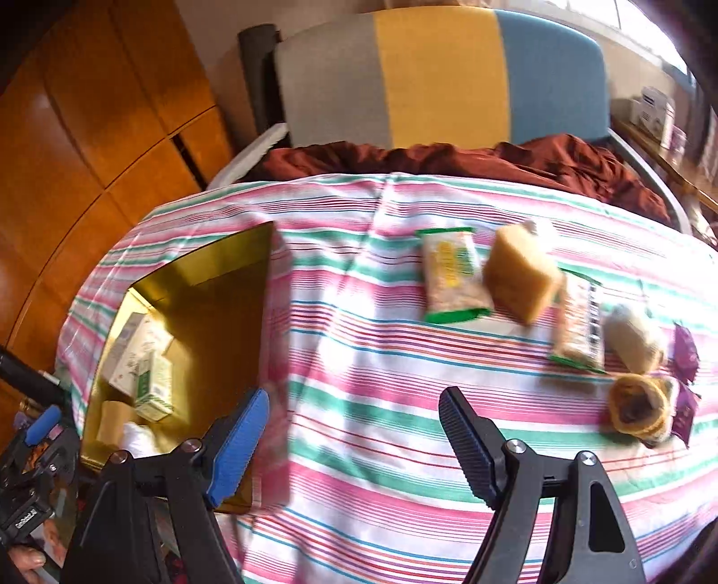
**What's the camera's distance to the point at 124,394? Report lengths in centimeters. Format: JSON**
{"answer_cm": 23.1}

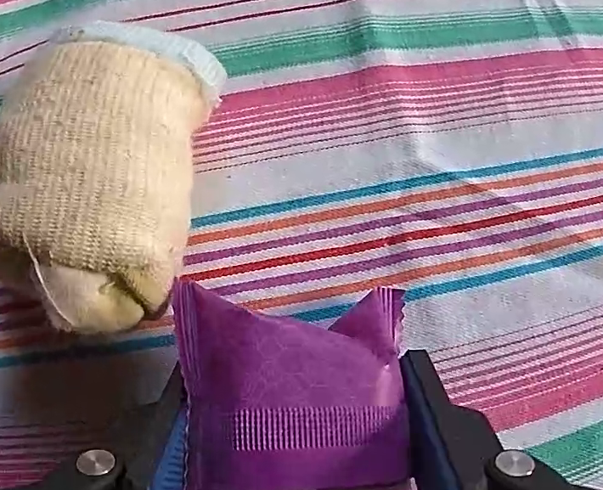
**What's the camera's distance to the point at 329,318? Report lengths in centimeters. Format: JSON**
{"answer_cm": 13.0}

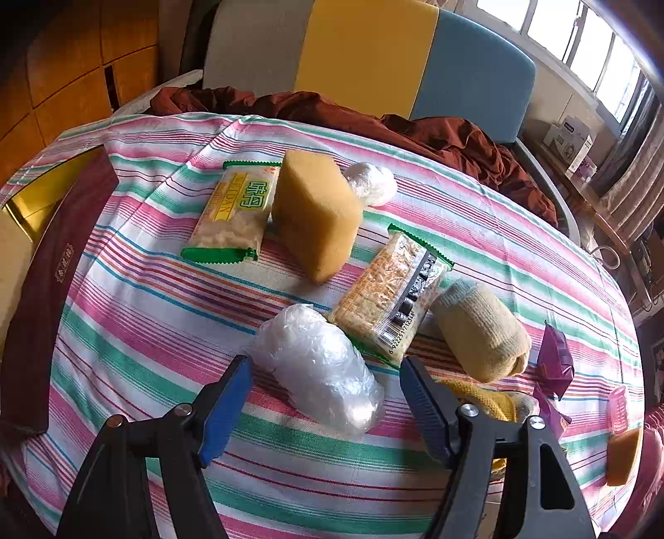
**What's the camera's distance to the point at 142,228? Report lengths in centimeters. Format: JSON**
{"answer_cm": 17.3}

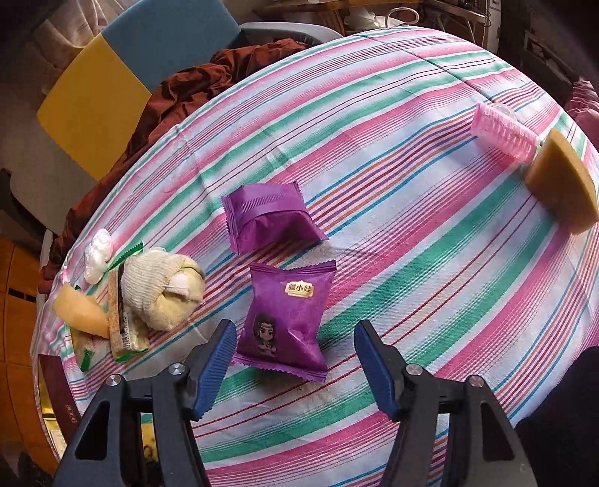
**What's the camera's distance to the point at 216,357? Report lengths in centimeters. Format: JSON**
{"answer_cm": 8.7}

